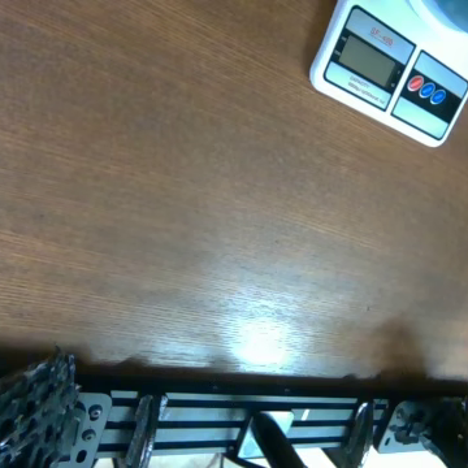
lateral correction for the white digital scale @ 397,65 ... Right.
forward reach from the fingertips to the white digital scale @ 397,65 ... 29 cm.
